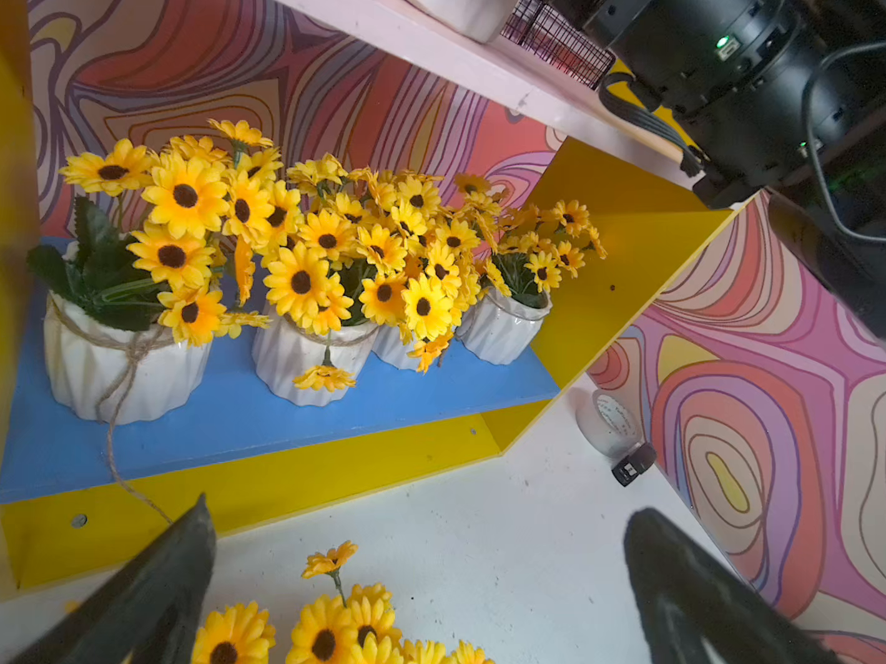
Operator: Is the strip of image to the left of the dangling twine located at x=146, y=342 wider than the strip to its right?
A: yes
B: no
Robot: B
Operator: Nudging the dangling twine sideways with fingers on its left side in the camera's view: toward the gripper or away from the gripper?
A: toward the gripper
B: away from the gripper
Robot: A
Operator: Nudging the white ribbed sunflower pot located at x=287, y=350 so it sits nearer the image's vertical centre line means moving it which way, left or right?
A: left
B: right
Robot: B
